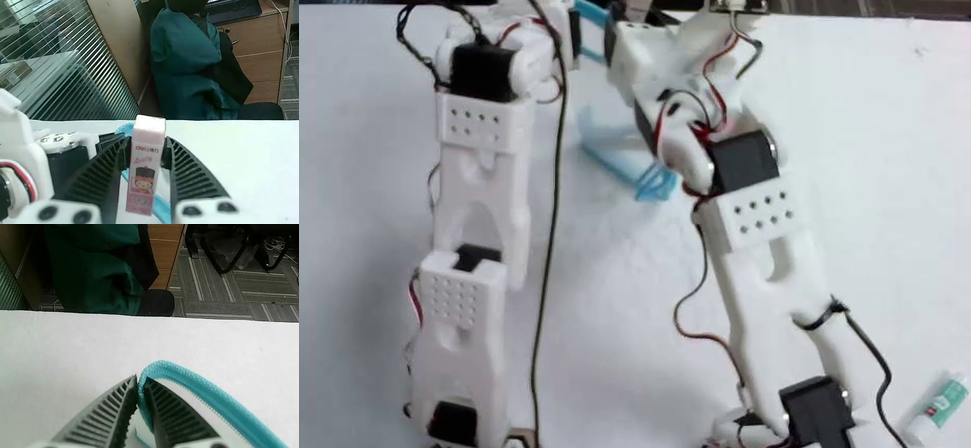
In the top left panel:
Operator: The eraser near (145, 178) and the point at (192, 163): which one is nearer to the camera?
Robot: point at (192, 163)
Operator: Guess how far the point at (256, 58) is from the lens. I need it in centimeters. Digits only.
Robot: 113.4
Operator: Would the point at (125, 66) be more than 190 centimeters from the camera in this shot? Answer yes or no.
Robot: No
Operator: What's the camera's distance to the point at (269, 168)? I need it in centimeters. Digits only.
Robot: 33.8
